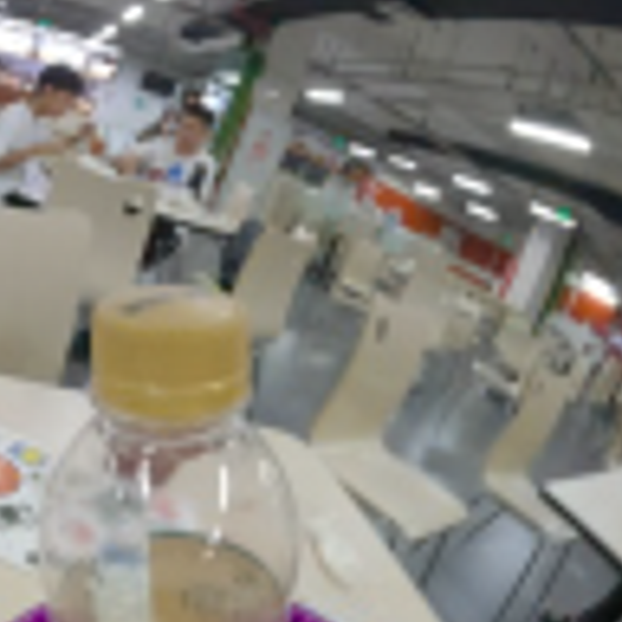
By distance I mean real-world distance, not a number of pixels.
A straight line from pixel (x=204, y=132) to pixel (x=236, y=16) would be 14.8 ft long.
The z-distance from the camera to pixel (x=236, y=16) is 21.4 ft.
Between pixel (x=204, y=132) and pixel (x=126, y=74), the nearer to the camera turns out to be pixel (x=204, y=132).
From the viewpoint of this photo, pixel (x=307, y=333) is 16.8 ft away.
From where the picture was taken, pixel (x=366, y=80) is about 25.4 ft away.
